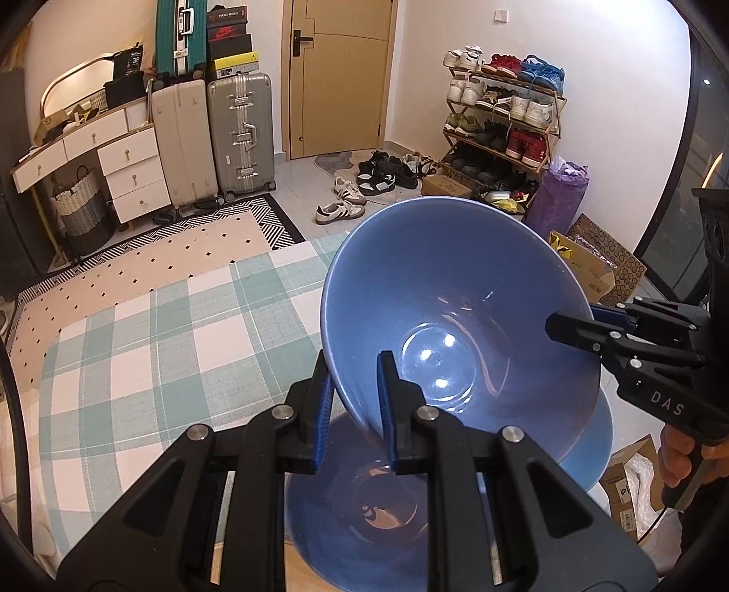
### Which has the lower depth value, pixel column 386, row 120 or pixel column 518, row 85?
Pixel column 518, row 85

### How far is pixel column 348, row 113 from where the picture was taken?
2.4 m

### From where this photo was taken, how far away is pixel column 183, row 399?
0.3 m

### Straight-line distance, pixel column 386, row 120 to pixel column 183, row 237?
2.4 m

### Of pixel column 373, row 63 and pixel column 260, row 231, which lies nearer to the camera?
Pixel column 260, row 231

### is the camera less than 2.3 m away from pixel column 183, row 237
Yes

